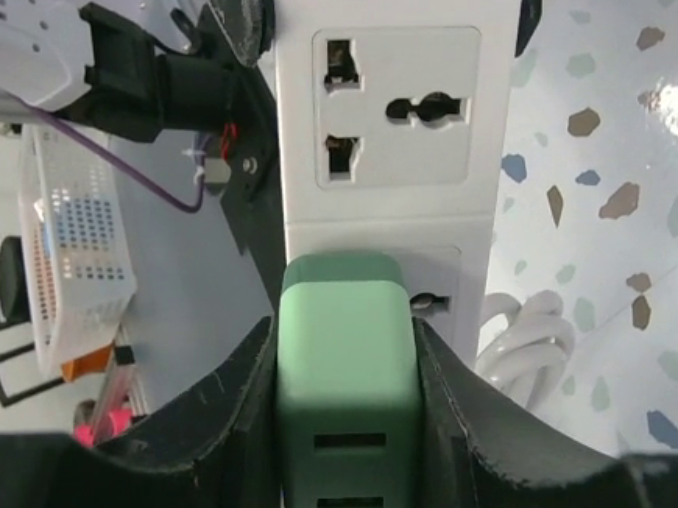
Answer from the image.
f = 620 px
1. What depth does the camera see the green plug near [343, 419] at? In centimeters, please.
10.3
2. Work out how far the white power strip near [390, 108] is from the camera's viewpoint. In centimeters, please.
12.8
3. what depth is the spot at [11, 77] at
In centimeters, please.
40.5
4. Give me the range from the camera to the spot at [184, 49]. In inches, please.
25.5
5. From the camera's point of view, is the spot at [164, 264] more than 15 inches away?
Yep
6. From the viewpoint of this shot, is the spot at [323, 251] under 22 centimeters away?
Yep
